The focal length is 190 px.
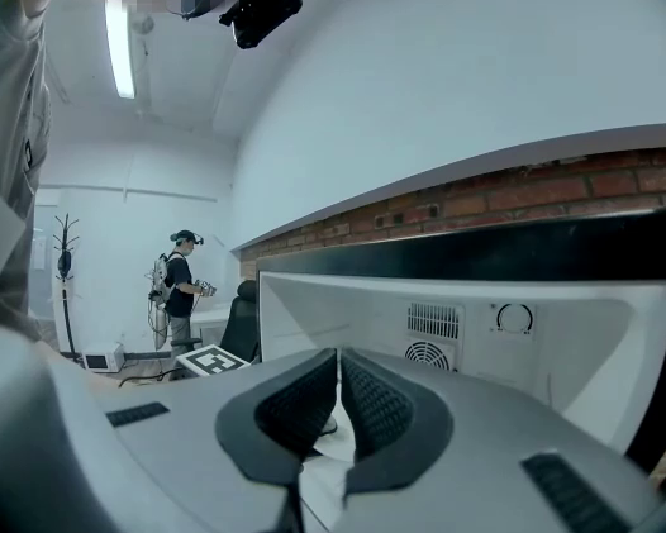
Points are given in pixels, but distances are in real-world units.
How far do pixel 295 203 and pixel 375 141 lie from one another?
48.0 centimetres

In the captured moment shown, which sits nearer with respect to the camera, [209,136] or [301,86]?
[301,86]

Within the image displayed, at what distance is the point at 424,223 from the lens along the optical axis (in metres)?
0.498

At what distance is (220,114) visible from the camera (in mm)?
1863

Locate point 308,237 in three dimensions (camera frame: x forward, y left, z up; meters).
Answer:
(1.007, 0.132, 0.155)

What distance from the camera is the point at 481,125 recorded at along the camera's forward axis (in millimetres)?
252

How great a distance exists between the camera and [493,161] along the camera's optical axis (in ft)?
0.895

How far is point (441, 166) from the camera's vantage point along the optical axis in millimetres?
329

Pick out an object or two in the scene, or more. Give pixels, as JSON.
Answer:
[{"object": "person", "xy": [176, 275]}]

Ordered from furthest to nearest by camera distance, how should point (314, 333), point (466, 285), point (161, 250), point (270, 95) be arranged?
point (161, 250) > point (270, 95) > point (314, 333) > point (466, 285)

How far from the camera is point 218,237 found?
8.031 feet

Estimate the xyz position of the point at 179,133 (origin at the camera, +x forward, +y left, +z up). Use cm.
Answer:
(195.2, 221.3, 186.3)

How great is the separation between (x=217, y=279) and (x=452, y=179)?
2.821 meters

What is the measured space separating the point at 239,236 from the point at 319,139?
1463mm

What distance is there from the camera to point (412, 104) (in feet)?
1.188

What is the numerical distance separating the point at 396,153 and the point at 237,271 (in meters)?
2.551

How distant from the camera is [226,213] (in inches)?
98.00

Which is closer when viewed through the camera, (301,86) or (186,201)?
(301,86)
